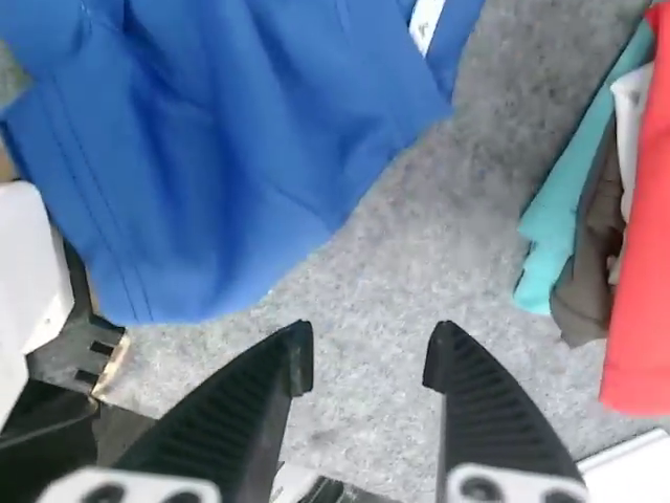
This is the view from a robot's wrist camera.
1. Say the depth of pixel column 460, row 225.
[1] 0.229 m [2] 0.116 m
1
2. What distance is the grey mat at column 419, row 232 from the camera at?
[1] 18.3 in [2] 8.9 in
2
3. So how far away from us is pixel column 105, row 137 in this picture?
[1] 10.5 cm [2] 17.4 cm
2
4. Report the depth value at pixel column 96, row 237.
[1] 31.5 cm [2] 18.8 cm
2
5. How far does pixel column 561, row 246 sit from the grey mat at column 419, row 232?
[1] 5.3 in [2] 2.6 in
2
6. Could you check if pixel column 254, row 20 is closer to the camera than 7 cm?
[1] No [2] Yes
1
